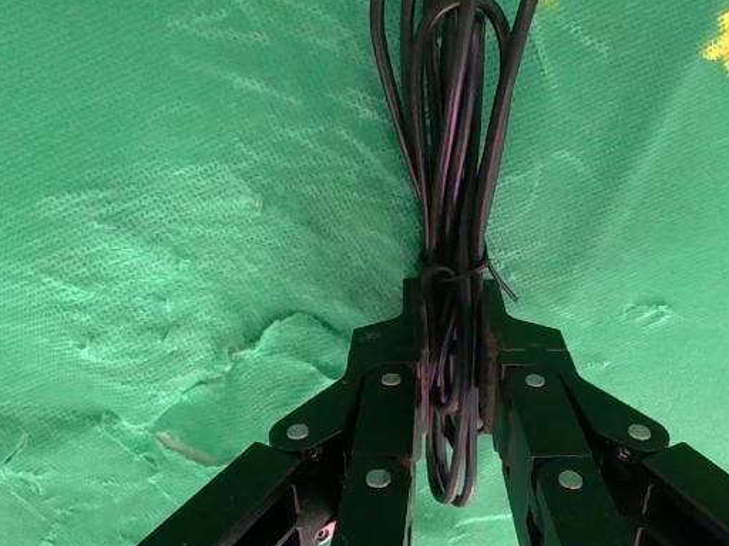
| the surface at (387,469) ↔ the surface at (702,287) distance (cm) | 12.6 |
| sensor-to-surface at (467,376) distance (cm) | 14.2 |
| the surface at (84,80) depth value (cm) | 13.6 |
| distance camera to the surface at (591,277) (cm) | 16.5 |
